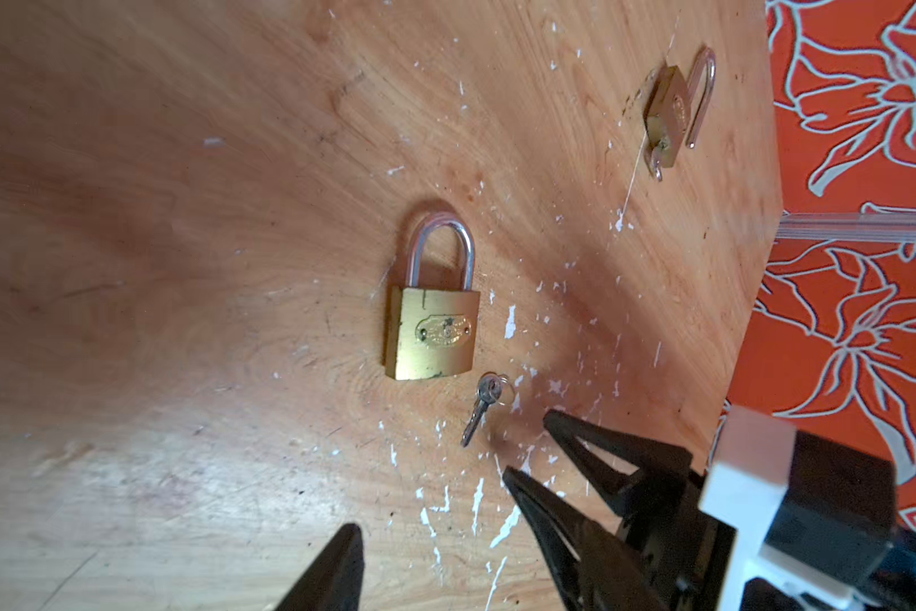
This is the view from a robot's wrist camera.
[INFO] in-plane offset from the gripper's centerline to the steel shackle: 0.01 m left, then 0.05 m up
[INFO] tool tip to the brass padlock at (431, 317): 0.10 m
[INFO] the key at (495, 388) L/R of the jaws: right
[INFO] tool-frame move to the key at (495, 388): 0.02 m right, then 0.05 m down, then 0.13 m forward
